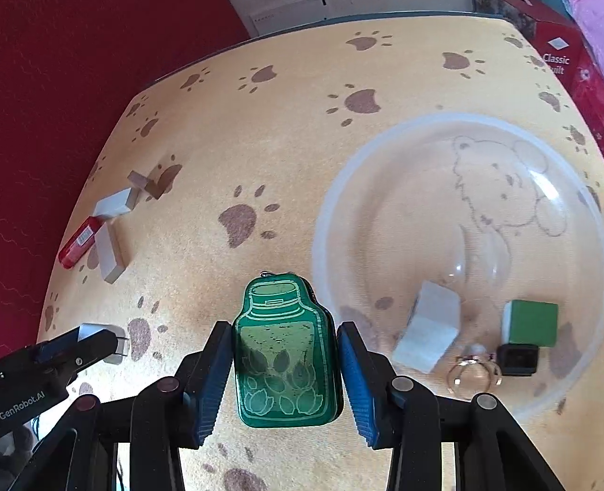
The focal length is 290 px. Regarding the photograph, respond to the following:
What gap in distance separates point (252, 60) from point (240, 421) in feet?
1.544

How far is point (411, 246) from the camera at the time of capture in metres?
0.204

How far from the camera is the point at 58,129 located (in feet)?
1.272

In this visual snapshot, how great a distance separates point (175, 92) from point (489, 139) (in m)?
0.489

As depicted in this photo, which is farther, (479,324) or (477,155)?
(477,155)

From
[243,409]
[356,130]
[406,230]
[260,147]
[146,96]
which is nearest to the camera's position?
[243,409]

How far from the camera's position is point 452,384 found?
155mm

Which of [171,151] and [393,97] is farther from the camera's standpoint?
[171,151]

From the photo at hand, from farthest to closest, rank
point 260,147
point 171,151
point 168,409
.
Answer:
1. point 171,151
2. point 260,147
3. point 168,409

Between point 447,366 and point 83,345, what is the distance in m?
0.245

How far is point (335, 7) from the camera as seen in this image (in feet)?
3.677

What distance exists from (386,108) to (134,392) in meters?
0.383

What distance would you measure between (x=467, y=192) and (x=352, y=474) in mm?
227

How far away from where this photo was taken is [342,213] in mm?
207

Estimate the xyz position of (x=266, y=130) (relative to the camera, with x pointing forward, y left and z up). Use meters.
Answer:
(0.303, 0.038, 0.127)

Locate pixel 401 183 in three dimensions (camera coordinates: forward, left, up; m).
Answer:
(0.226, -0.082, 0.051)

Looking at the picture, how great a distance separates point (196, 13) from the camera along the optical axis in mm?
807

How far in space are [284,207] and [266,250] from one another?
0.041 m

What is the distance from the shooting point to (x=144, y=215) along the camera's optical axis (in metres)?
0.320

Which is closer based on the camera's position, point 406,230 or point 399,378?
point 399,378

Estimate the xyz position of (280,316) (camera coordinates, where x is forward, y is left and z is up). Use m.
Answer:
(0.117, 0.009, -0.029)

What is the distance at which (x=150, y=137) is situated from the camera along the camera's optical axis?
1.306ft

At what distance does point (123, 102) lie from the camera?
1.777ft
